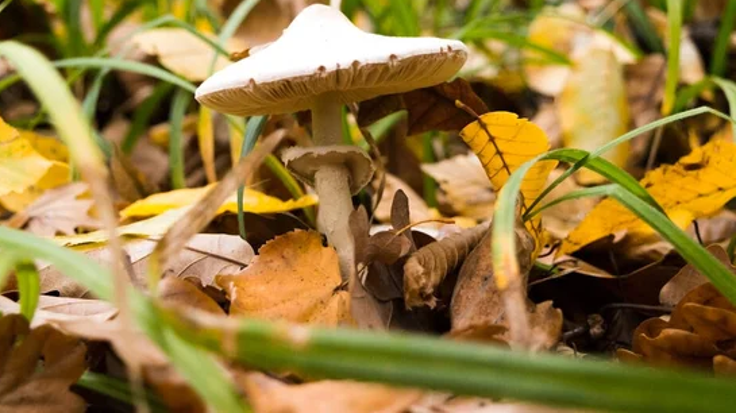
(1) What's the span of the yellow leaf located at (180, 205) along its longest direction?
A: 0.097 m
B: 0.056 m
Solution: A
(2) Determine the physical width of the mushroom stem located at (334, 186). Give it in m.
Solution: 0.011 m
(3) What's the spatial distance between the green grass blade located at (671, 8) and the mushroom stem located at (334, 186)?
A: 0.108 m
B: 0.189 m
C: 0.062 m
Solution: B
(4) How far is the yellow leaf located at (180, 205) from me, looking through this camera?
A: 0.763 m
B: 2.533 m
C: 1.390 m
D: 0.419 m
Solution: D
